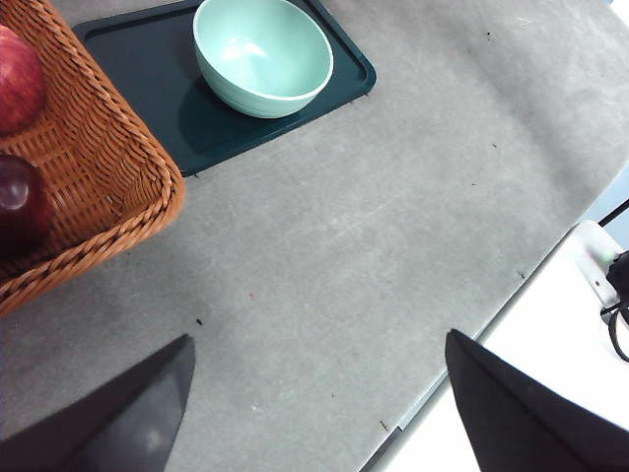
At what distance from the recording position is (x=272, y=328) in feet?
1.12

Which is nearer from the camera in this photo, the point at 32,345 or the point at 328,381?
the point at 32,345

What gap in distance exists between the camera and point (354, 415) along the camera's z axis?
336mm

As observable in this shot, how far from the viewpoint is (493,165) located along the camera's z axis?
1.669 feet

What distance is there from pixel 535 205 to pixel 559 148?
115 millimetres

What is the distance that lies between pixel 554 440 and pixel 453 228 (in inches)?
15.36

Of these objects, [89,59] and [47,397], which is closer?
[47,397]

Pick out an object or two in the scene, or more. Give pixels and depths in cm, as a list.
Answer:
- plum (19,202): 25.8 cm

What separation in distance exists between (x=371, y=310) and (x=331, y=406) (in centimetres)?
8.5

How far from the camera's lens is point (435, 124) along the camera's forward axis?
0.50 meters

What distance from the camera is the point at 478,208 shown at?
473mm

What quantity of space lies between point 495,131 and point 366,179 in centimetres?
20.6

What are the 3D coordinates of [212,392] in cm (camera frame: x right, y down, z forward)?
(-7.0, 10.8, 30.9)

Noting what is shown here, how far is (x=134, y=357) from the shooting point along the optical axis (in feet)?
0.99

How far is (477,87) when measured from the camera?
0.56 metres

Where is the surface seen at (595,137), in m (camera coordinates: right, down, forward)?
(0.383, -0.134, 0.606)

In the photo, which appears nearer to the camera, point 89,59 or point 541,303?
point 89,59

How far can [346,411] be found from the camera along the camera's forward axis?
0.34 m
